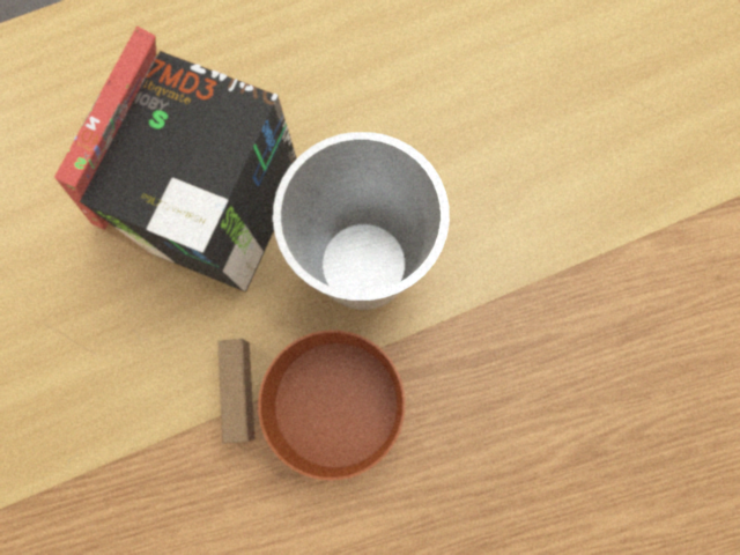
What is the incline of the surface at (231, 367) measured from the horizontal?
Around 0 deg

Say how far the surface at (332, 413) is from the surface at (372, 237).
Around 0.11 meters

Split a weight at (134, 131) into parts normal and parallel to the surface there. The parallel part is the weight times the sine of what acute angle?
Around 0 deg

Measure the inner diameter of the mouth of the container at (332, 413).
Around 0.07 meters

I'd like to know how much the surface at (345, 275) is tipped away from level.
Around 0 deg

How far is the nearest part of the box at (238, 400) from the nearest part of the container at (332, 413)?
Around 0.01 meters

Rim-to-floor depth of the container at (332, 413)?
Around 0.04 meters

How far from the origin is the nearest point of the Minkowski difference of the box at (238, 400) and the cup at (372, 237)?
Around 0.05 meters

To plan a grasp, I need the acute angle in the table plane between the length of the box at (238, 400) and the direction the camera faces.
Around 5 deg

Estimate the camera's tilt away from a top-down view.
Around 12 deg

